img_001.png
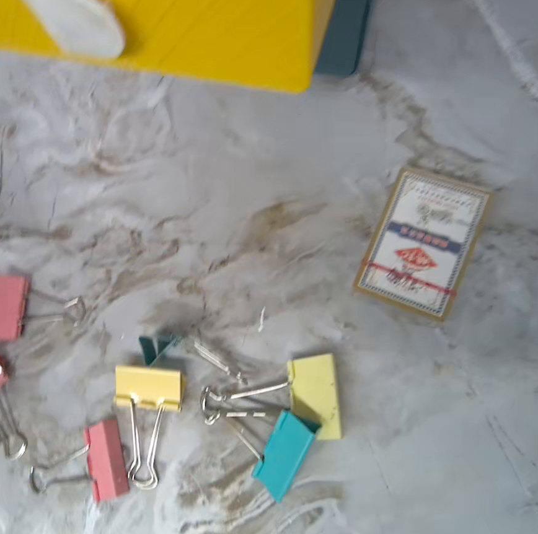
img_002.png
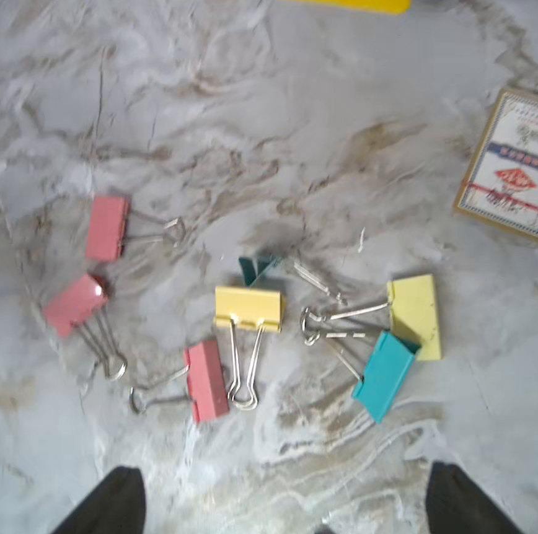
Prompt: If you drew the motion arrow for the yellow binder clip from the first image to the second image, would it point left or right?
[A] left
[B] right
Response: B

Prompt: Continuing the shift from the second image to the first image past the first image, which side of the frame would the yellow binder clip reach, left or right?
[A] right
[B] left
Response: B

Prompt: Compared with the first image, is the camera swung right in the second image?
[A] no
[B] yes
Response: A

